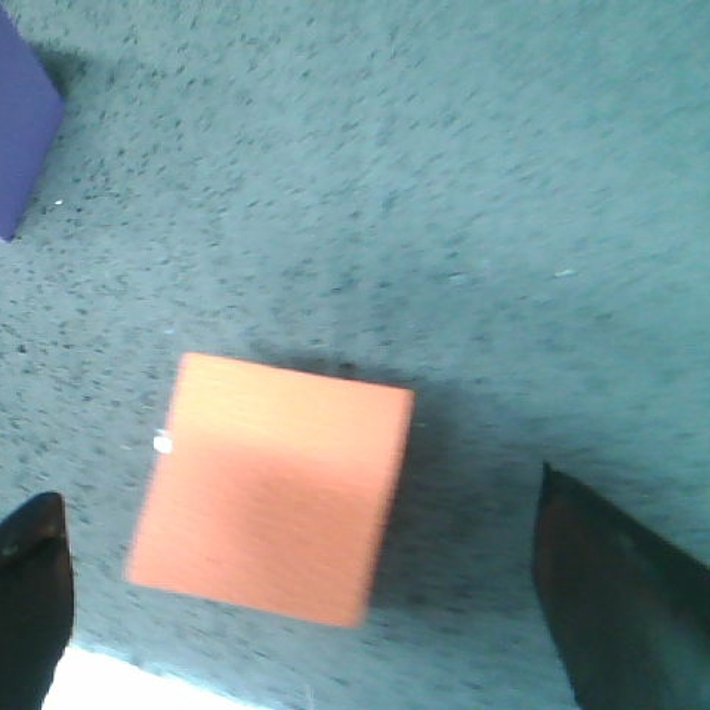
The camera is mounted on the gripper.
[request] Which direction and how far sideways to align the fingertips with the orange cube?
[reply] Something like 0.009 metres to the left.
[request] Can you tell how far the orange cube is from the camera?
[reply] About 0.179 metres from the camera.
